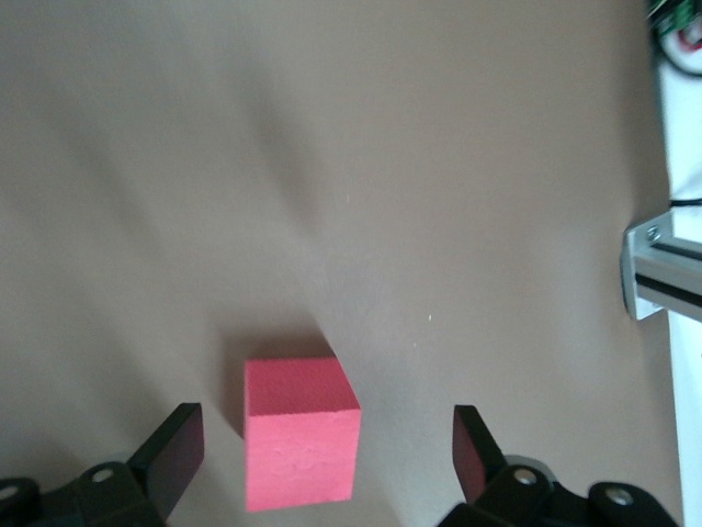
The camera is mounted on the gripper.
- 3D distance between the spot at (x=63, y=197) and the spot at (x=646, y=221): 38 centimetres.
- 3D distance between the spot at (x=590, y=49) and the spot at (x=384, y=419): 28 centimetres.
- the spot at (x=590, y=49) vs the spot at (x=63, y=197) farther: The spot at (x=590, y=49).
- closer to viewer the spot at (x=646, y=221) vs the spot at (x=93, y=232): The spot at (x=93, y=232).
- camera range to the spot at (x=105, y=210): 22 centimetres.
